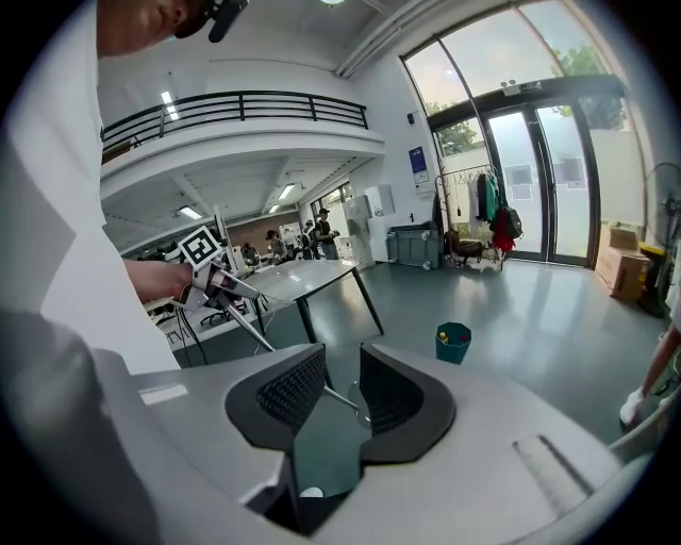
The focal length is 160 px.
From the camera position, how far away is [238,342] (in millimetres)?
1722

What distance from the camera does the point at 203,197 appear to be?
9.645 ft

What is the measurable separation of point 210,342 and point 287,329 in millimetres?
1255

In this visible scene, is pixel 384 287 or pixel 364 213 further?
pixel 364 213

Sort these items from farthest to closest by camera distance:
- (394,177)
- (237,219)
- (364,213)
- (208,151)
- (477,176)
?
(237,219) > (364,213) > (394,177) > (477,176) > (208,151)

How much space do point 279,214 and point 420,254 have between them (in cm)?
391.7

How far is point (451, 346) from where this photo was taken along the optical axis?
765 millimetres

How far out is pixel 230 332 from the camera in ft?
6.49

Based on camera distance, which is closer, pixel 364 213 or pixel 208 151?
pixel 208 151

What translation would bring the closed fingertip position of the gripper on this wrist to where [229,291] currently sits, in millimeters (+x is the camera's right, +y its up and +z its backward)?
(-222, 1, -184)

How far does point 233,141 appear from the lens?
158.9cm

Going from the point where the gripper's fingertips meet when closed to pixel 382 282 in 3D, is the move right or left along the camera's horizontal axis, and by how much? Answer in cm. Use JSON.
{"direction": "right", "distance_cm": 67.5}

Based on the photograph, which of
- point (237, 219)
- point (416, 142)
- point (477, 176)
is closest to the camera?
point (477, 176)

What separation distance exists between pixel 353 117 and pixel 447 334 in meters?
3.97

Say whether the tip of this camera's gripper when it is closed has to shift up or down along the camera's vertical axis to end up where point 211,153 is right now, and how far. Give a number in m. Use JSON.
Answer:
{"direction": "up", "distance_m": 1.494}

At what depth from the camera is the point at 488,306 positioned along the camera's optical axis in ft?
4.18

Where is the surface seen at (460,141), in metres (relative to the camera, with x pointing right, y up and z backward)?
(2.053, 2.148, -1.973)

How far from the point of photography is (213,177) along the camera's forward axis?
7.802 ft

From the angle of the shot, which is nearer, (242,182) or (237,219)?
(242,182)

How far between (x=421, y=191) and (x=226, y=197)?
15.041 ft

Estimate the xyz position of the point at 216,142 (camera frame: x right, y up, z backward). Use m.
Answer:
(-1.630, 1.620, -1.477)

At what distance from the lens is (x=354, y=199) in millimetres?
3711

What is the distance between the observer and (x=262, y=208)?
4.24 meters

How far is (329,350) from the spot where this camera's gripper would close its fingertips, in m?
1.46

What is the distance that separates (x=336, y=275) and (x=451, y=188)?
2.58 meters

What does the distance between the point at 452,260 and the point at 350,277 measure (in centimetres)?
184.8

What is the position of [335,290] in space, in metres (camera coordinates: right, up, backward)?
(-0.090, -0.415, -2.718)
